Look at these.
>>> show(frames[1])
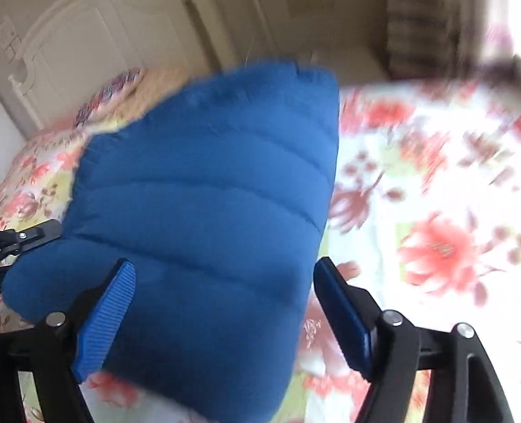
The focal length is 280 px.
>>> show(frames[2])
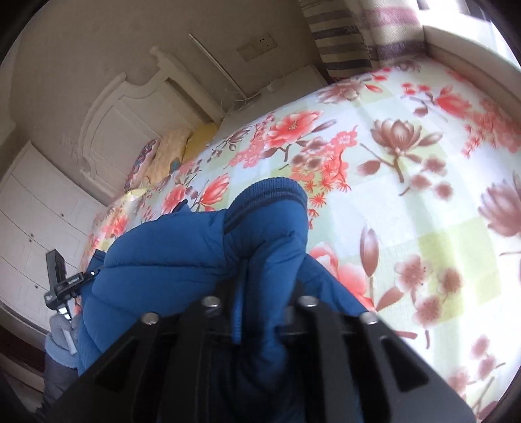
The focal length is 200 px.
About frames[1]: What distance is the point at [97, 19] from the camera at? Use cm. 82.5 cm.
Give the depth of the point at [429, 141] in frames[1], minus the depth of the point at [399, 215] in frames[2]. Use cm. 15.6 cm.
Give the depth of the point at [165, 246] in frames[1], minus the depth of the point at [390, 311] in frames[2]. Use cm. 7.7 cm.
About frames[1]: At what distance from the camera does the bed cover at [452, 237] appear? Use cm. 18.4 cm.
